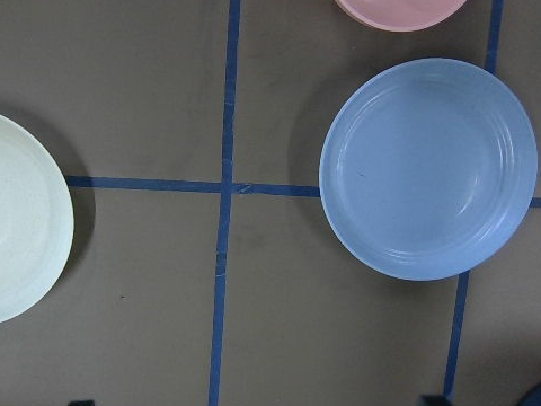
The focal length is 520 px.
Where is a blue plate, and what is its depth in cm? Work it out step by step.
Location: (428, 165)
Edges: (348, 249), (508, 89)
Size in the image = √((508 - 348)² + (249 - 89)²) = 226 px
Physical size ≈ 19.8 cm
Distance from the camera = focal length · physical size / size in the image = 520 · 19.8 / 226 = 45.6 cm
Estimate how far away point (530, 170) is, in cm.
47.7
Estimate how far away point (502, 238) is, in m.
0.489
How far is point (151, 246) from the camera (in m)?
0.499
